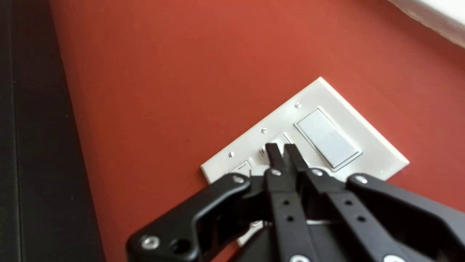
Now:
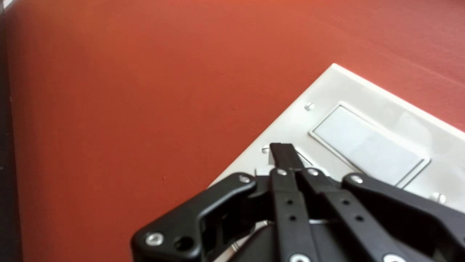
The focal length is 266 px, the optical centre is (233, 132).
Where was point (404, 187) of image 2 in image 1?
[343, 166]
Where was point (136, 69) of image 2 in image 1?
[171, 50]
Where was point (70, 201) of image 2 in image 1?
[118, 147]
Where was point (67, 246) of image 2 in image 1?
[117, 178]
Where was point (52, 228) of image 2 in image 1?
[104, 164]
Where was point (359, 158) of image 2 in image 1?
[321, 146]
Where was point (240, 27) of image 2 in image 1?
[258, 31]
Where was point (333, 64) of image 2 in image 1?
[320, 77]
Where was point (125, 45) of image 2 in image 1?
[161, 26]
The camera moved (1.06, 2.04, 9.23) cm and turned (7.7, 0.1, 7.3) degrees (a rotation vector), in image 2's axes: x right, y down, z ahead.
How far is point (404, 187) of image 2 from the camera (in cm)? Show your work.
Same point in image 1: (343, 166)
Lens distortion: small
Without the rotation = (343, 166) rotated by (-7.7, -0.1, -7.3) degrees = (351, 188)
Parallax in x = 351 − 404 = -53 px
Pixels from centre = 351 − 233 = 118 px
Depth = (focal length × move right − pixels from centre × move ahead) ÷ parallax = (266 × 1.06 − 118 × 9.23) ÷ (-53) = (281.96 − 1089.14) ÷ (-53) = -807.18 ÷ (-53) = 15.2 cm
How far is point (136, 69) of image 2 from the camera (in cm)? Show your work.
Same point in image 1: (171, 50)
Lens distortion: small
Without the rotation = (171, 50) rotated by (-7.7, -0.1, -7.3) degrees = (165, 96)
Parallax in x = 165 − 136 = 29 px
Pixels from centre = 165 − 233 = -68 px
Depth = (focal length × move right − pixels from centre × move ahead) ÷ parallax = (266 × 1.06 − (-68) × 9.23) ÷ 29 = (281.96 − (-627.64)) ÷ 29 = 909.6 ÷ 29 = 31.4 cm
